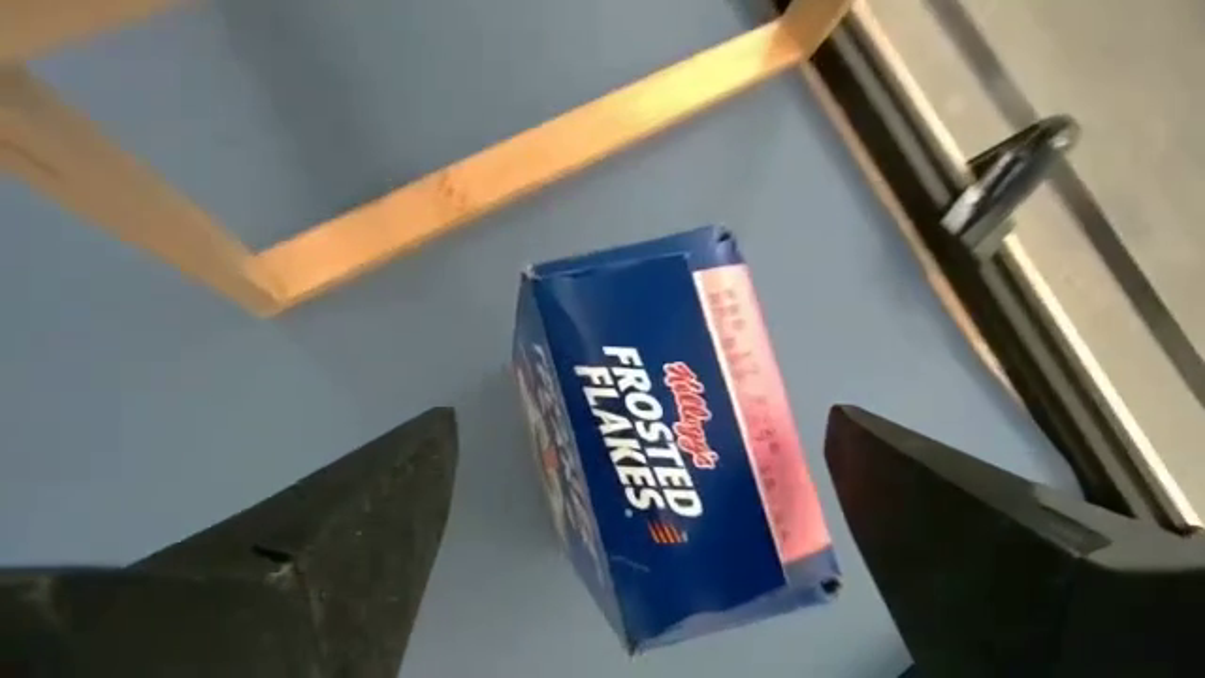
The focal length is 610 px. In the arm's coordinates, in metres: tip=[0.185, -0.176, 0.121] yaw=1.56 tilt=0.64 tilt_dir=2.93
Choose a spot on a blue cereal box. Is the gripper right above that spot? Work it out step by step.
Blue cereal box: at (688, 520)
Where the gripper would land: (658, 438)
Gap right in the image ~ 0.002 m
Gap up in the image ~ -0.014 m
Image right, in the arm's axes = (cos(yaw), sin(yaw)) = (cos(1.56), sin(1.56)) = (0.011, 1.000)
Image up, in the arm's axes = (-sin(yaw), cos(yaw)) = (-1.000, 0.011)
Move = gap right * image right + gap up * image up = 0.002 * (0.011, 1.000) + (-0.014) * (-1.000, 0.011) = (0.014, 0.002) m
Target = tip + move = (0.185, -0.176) + (0.014, 0.002) = (0.199, -0.174) m
Distance to move = sqrt(0.014**2 + 0.002**2) = 0.014 m
Lined up (within 0.02 m)? 0.014 < 0.02, so yes
